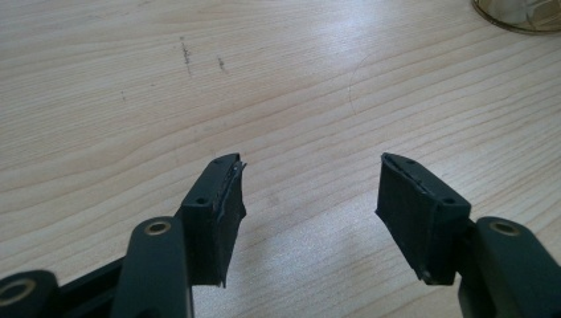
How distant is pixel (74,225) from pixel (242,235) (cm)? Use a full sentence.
A straight line from pixel (242,235) to pixel (74,225) would be 8.0 cm long.
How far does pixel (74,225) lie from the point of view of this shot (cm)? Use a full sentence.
From the viewpoint of this photo, pixel (74,225) is 13.5 cm away.
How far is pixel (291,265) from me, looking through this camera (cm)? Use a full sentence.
Pixel (291,265) sits 12.2 cm from the camera.
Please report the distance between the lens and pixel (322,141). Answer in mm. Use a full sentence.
The distance between the lens and pixel (322,141) is 154 mm.
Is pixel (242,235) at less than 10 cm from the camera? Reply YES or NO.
NO
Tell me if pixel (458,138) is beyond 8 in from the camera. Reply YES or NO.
NO
